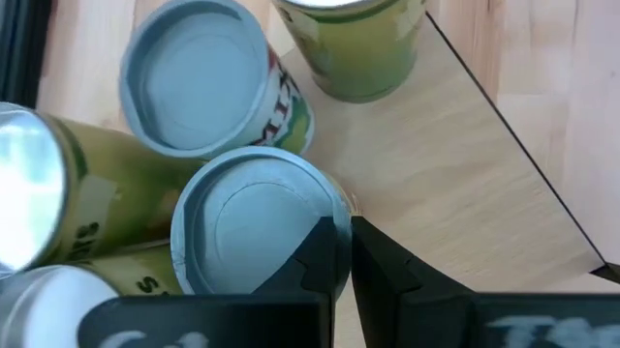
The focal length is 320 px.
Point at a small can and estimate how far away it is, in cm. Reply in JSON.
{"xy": [257, 198], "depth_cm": 11.1}
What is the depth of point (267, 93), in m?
0.119
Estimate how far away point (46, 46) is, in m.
0.301
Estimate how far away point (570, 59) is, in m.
0.210
